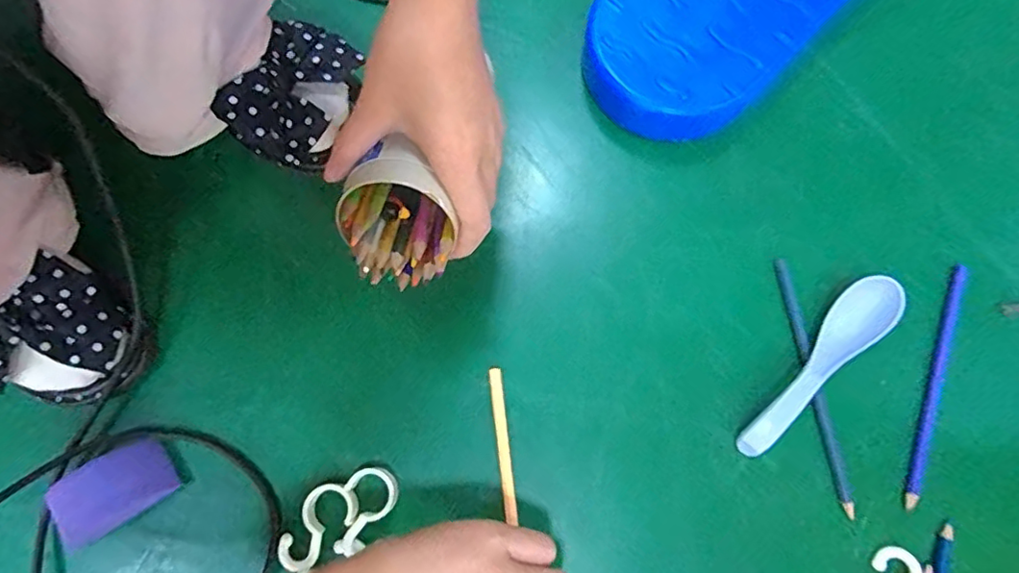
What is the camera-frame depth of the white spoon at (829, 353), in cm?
37.4
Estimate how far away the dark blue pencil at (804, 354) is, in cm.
38.4
